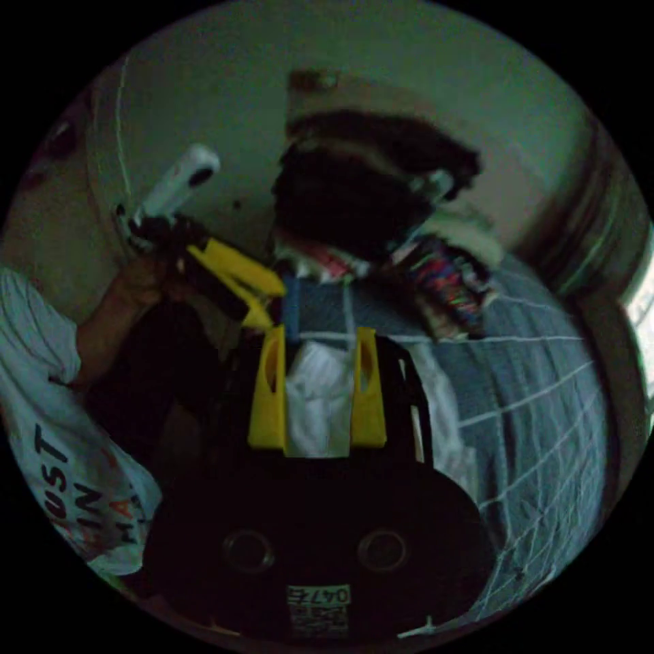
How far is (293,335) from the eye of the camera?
0.36 meters

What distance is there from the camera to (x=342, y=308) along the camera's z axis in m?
0.41

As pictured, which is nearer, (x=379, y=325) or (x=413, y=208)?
(x=413, y=208)

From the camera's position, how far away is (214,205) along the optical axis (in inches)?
31.55

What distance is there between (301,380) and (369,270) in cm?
30.1

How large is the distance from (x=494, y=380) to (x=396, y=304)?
13.11 inches

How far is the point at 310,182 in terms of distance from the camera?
0.33 m

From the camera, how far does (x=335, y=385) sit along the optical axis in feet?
1.08

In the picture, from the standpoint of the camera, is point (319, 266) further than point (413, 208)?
Yes

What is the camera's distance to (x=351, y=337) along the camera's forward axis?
0.38m

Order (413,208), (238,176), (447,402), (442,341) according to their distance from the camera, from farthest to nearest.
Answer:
(238,176)
(442,341)
(447,402)
(413,208)

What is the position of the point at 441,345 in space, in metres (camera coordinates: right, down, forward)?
(0.269, 0.028, 0.409)

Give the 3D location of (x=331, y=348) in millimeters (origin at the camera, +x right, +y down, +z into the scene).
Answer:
(6, 29, 358)

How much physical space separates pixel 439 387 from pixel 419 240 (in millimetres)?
363

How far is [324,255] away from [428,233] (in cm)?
31.7

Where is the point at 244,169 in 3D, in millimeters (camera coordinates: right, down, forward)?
(-412, -798, 684)

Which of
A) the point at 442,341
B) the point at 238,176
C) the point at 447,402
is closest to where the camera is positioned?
the point at 447,402

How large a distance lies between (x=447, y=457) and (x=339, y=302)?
0.40 meters

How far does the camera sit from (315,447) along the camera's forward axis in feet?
0.90

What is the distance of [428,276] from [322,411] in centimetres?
35.6

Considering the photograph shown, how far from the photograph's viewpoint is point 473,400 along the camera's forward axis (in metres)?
0.35

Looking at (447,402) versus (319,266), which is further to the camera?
(319,266)

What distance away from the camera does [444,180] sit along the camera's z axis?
24.6 centimetres
